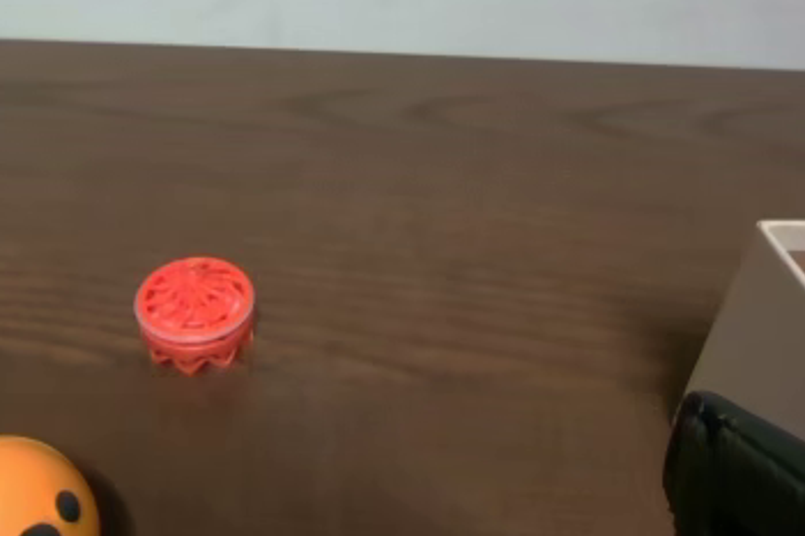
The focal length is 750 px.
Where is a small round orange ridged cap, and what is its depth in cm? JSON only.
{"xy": [194, 295], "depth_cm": 32.6}
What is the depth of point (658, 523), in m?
0.266
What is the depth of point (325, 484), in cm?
27.6
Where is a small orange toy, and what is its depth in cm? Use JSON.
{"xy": [26, 521], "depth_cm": 19.6}
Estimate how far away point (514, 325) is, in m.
0.349
